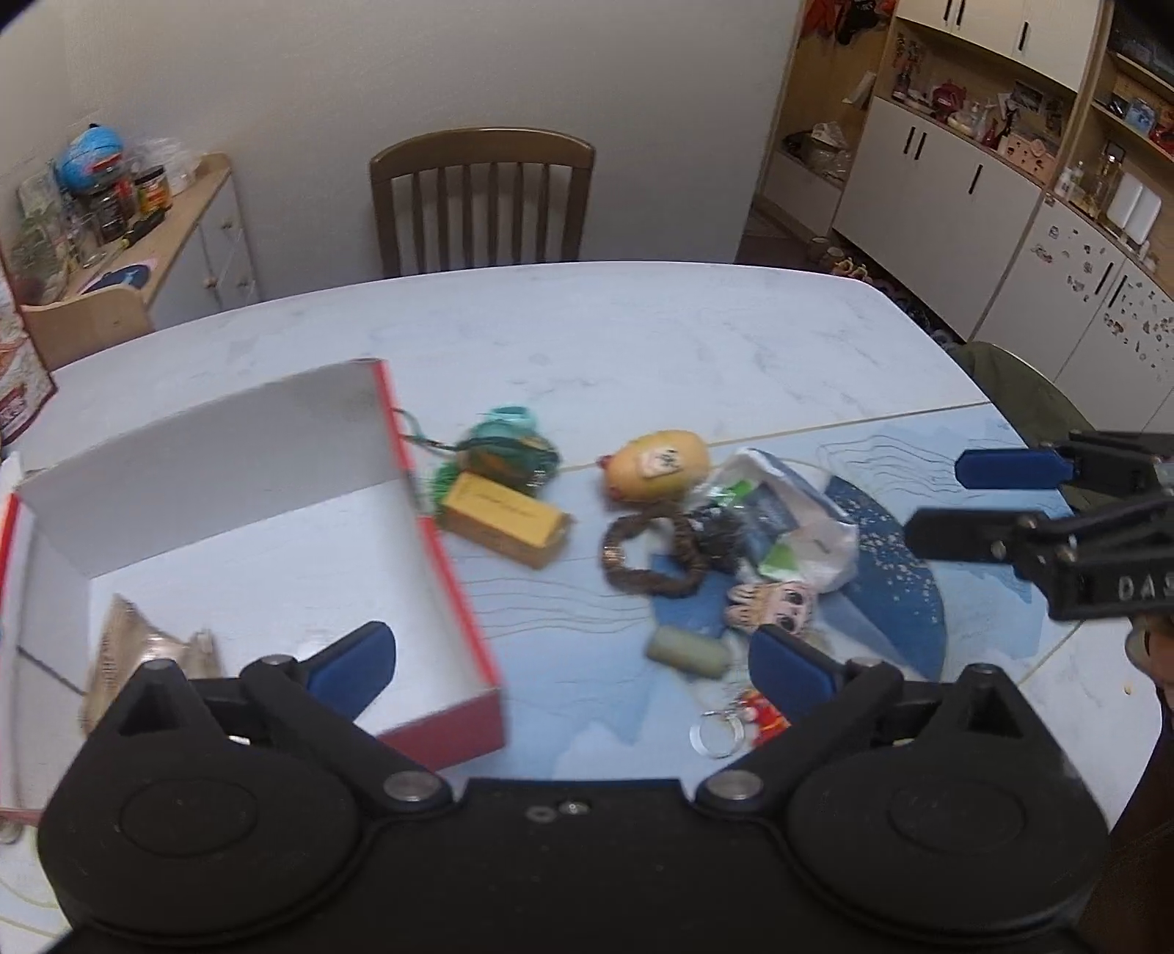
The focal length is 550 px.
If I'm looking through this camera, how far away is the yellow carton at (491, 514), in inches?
I'd estimate 13.2in.

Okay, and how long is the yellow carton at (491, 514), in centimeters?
It comes to about 7.8cm.

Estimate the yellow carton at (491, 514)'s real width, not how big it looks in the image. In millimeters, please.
That'd be about 40mm.

